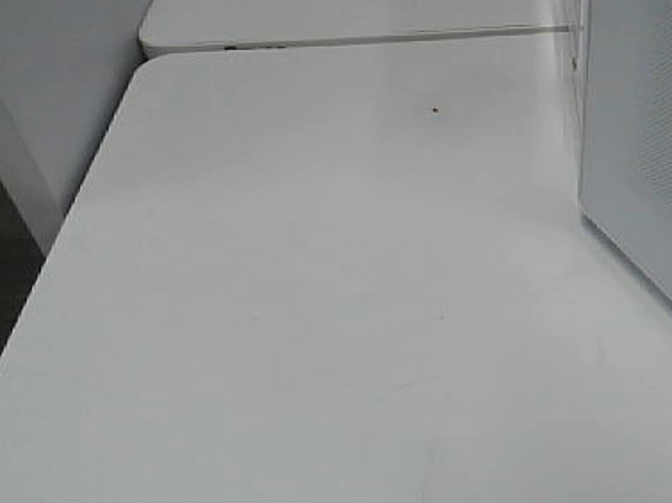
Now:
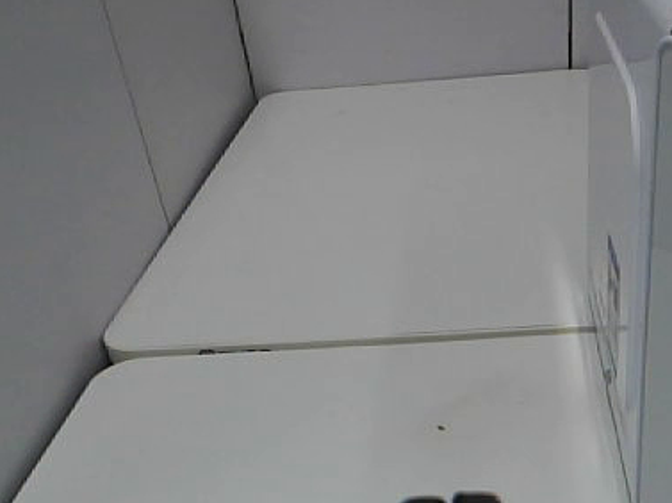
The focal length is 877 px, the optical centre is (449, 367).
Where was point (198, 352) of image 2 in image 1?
[223, 48]
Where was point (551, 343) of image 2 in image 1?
[530, 41]
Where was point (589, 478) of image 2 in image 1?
[553, 147]
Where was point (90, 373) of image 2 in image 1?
[131, 67]
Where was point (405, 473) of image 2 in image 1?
[406, 149]
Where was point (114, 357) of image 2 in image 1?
[150, 53]
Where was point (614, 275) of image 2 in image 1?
out of view
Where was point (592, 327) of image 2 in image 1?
[565, 26]
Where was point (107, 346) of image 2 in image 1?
[143, 43]
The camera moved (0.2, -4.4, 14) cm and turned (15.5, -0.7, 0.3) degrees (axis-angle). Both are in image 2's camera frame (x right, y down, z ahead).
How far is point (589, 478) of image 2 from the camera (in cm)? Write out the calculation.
Same point in image 1: (553, 147)
Lens distortion: small
With the camera's turn undone = (553, 147) rotated by (-15.5, 0.7, -0.3) degrees = (560, 388)
Shift in y = 388 - 478 = -90 px
Pixels from centre = 388 - 367 = 21 px
Depth = (focal length · move down - pixels from centre · move ahead) / shift = (877 · (-4.4) - 21 · 14) / (-90) = (-3858.8 - 294) / (-90) = -4152.8 / (-90) = 46.1 cm
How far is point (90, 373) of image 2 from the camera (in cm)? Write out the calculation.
Same point in image 1: (131, 67)
Lens distortion: small
With the camera's turn undone = (131, 67) rotated by (-15.5, 0.7, -0.3) degrees = (158, 317)
Shift in x = 158 - 90 = 68 px
Pixels from centre = 158 - 449 = -291 px
Depth = (focal length · move right - pixels from centre · move ahead) / shift = (877 · 0.2 - (-291) · 14) / 68 = (175.4 - (-4074)) / 68 = 4249.4 / 68 = 62.5 cm
